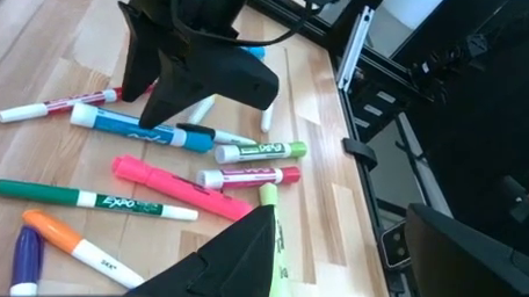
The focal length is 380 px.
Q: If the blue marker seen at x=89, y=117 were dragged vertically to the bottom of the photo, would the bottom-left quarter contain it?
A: yes
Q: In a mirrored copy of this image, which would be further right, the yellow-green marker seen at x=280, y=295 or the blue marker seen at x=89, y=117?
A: the blue marker
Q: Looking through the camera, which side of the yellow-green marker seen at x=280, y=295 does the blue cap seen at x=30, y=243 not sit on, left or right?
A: right
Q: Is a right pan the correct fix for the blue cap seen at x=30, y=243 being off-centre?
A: no
